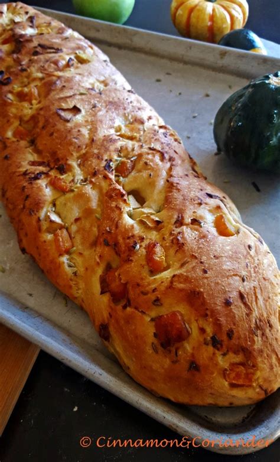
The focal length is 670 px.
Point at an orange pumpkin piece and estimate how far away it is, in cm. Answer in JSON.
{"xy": [171, 329], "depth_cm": 44.3}
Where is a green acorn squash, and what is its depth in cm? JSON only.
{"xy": [243, 41], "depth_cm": 68.9}
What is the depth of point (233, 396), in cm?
43.6
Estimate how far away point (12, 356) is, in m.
0.500
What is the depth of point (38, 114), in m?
0.556
